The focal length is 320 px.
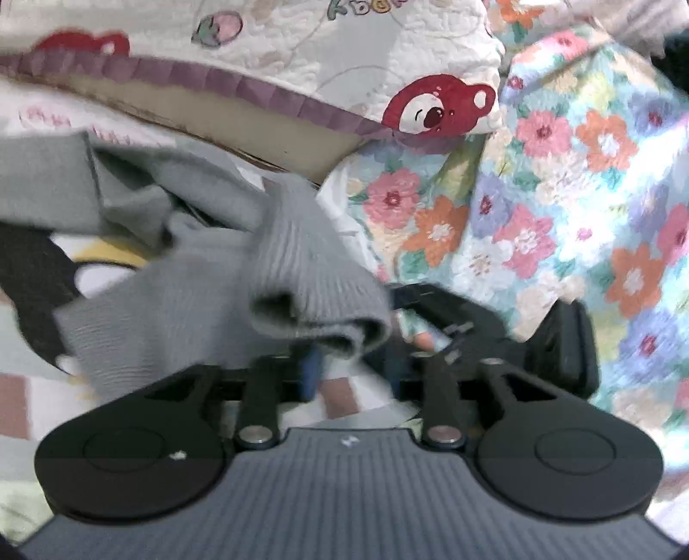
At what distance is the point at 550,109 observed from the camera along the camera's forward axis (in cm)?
62.6

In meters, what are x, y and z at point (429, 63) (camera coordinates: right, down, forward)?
(0.159, -0.404, 0.516)

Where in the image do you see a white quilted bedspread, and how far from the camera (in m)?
(327, 52), 0.461 m

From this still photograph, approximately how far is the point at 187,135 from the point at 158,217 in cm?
31.1

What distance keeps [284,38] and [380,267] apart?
49.3 centimetres

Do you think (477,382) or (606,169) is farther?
(606,169)

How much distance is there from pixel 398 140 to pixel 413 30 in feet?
0.793

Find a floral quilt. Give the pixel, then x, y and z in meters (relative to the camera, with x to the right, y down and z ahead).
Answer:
(560, 194), at (0.486, -0.179, 0.605)

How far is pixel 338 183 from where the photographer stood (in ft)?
2.263

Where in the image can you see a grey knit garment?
(276, 267)

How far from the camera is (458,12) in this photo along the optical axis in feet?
1.478

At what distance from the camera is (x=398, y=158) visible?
68.8 centimetres

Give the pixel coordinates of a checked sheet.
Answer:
(17,401)

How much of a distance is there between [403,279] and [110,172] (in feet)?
2.021

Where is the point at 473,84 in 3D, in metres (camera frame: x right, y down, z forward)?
(0.264, -0.393, 0.554)

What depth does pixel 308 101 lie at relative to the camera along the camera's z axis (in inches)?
20.47

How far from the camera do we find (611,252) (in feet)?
1.669

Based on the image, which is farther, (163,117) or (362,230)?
(362,230)

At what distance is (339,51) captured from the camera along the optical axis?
0.467 metres

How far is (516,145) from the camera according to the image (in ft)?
2.249

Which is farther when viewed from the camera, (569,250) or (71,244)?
(569,250)
